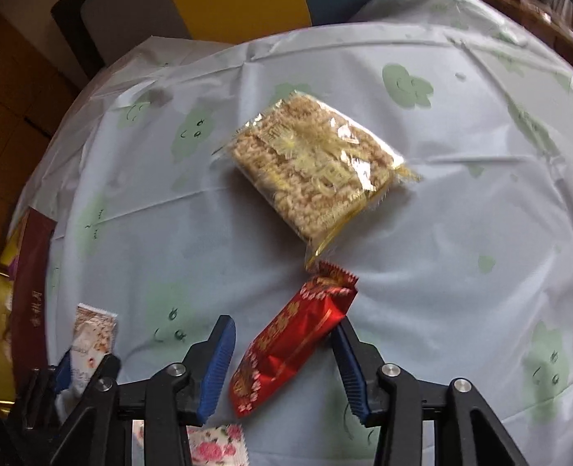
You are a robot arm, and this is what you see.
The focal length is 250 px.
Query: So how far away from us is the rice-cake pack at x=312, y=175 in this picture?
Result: Approximately 13.3 cm
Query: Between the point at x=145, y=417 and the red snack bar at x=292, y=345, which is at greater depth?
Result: The red snack bar at x=292, y=345
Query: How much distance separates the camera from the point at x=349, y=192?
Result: Approximately 12.3 cm
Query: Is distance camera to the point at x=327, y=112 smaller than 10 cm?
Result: No
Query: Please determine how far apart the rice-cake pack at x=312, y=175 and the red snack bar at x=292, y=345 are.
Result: Approximately 8.6 cm
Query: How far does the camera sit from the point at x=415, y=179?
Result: Approximately 13.6 cm
